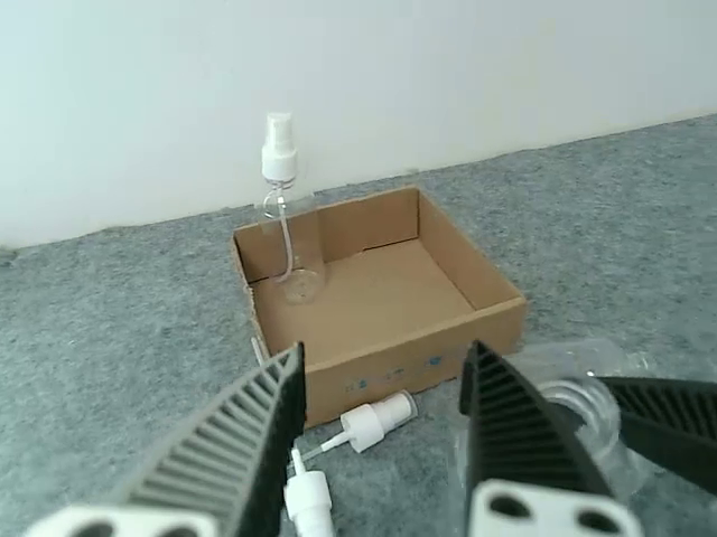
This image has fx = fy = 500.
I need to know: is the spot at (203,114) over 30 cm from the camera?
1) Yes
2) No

1

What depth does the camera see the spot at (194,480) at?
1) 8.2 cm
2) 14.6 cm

1

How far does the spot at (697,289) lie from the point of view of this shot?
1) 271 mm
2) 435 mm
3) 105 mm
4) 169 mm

2

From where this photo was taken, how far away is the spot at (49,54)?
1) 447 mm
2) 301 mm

1

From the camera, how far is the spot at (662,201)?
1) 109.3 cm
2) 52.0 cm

2

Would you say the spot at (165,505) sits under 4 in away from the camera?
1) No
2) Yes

2

